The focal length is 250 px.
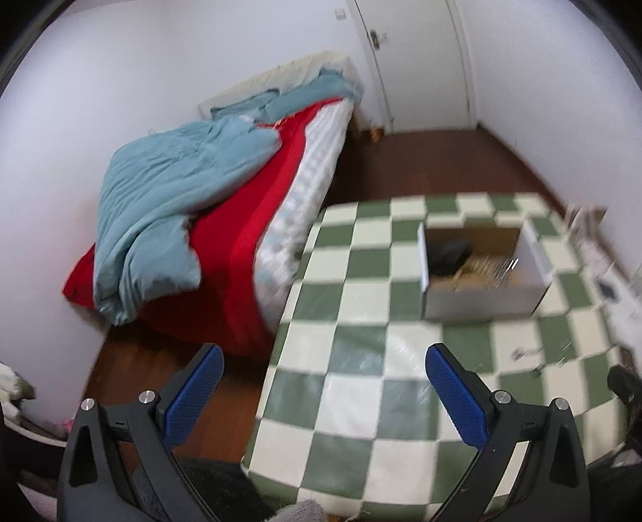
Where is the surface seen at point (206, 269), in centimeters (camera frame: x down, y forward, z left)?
(-0.5, 48.8, 25.3)

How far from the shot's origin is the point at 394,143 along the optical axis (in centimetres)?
184.0

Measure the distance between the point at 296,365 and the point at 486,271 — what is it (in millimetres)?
328

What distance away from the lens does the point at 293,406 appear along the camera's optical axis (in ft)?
0.95

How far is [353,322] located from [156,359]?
3.838ft

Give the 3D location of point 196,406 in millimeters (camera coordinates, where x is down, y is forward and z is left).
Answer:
(51, 74, 48)

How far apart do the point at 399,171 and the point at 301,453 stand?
5.326ft

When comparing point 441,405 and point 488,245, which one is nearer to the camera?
point 441,405

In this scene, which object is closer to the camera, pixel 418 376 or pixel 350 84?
pixel 418 376

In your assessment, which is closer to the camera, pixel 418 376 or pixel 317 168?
pixel 418 376

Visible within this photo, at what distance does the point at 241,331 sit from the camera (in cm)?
55.1

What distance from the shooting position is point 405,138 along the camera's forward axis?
1857mm

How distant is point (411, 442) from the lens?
21.9 centimetres

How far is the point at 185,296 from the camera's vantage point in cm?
55.3

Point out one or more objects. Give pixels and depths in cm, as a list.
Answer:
- shallow open-topped white cardboard box (483, 268): 33.7 cm
- green-and-cream checkered table (352, 386): 28.9 cm

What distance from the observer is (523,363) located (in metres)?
0.22

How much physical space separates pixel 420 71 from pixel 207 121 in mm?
1781

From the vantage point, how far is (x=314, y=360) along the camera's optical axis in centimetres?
32.9
